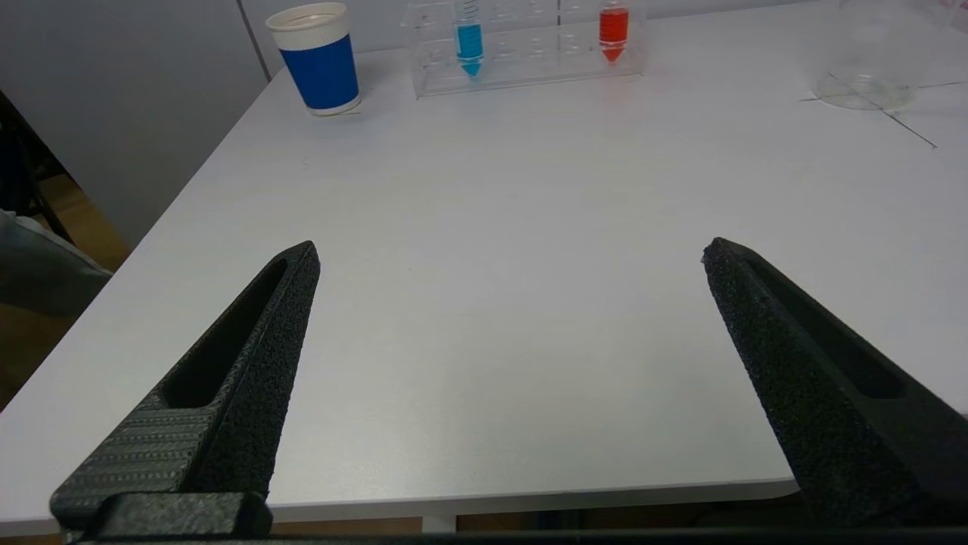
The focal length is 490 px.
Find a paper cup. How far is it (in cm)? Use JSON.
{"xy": [311, 27], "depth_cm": 44.3}
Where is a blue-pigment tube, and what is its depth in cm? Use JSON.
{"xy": [469, 38], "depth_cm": 49.4}
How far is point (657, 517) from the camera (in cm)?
20.4
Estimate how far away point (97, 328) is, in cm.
31.2
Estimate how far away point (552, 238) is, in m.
0.32
